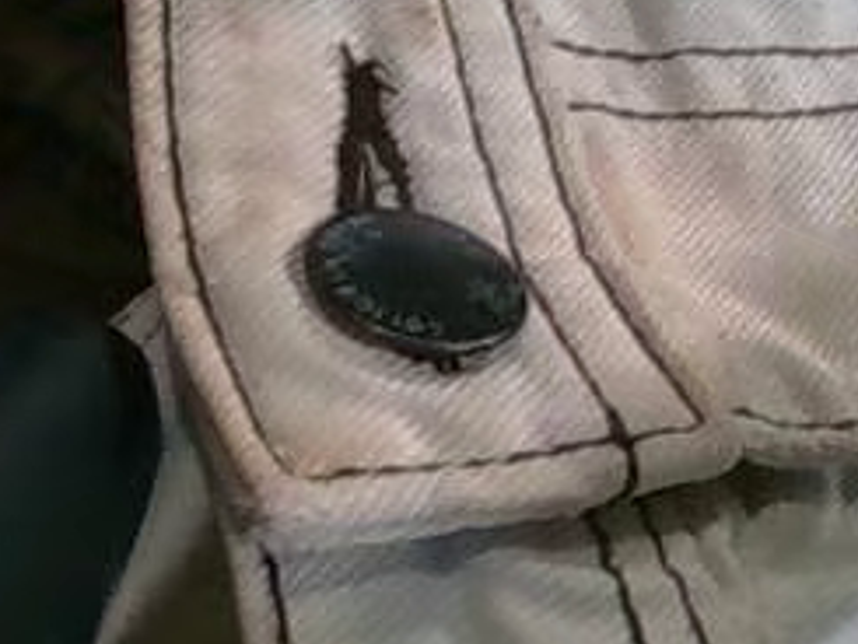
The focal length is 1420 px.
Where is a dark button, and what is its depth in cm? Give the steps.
Pixel: (404, 281)
Edges: (307, 248), (523, 320)
Apparent size = √((523 - 307)² + (320 - 248)²) = 228 px
True size ≈ 1.6 cm
Distance from the camera = focal length × true size / apparent size = 1420 × 1.6 / 228 = 10.0 cm
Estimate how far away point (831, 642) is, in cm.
10.5
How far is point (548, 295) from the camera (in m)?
0.106
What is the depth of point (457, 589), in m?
0.102
